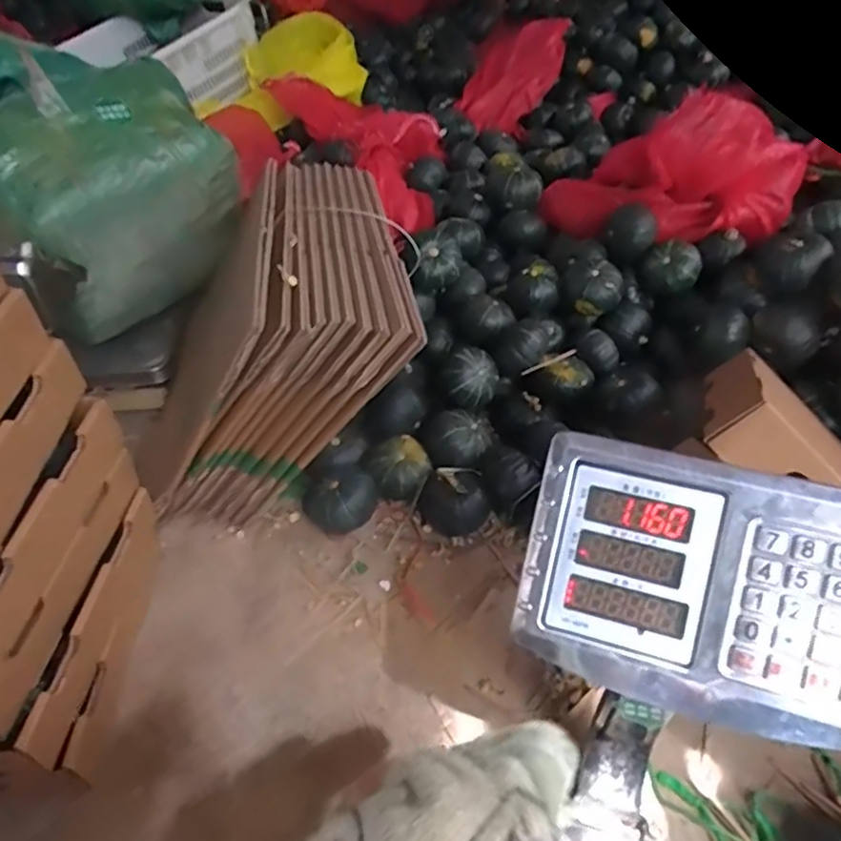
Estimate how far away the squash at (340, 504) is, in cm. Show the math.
Opposite edges: (309, 520), (374, 482)
Actual size ≈ 10.7 cm
Apparent size = √((374 - 309)² + (520 - 482)²) = 75 px
Focal length ≈ 610 px
Depth = focal length × actual size / apparent size = 610 × 10.7 / 75 = 87.0 cm
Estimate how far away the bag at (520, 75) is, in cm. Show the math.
Opposite edges: (540, 19), (488, 129)
Actual size ≈ 32.2 cm
Apparent size = √((540 - 488)² + (129 - 19)²) = 122 px
Depth = focal length × actual size / apparent size = 610 × 32.2 / 122 = 161.0 cm
